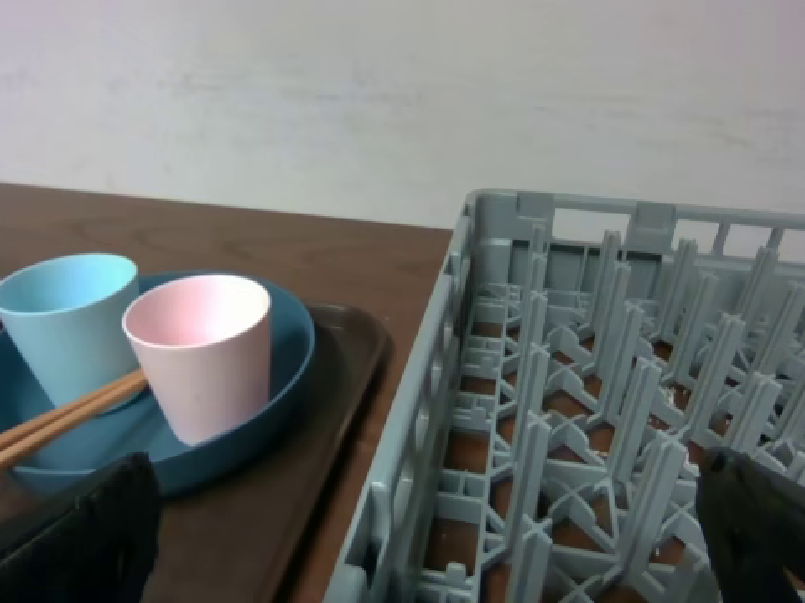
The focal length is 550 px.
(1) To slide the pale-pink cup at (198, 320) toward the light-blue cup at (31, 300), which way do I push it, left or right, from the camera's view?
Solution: Left.
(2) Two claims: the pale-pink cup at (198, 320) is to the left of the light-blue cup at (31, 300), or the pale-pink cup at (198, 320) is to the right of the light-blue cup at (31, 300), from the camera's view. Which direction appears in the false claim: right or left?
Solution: Left.
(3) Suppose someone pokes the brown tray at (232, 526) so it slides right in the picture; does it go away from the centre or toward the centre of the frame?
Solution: Toward the centre.
